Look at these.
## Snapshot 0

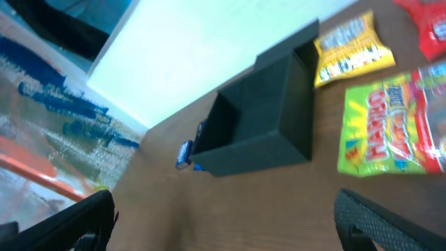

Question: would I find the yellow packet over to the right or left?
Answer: right

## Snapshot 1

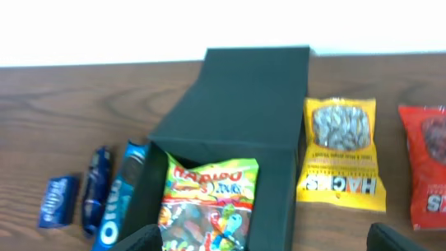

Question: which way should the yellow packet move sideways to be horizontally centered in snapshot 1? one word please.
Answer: left

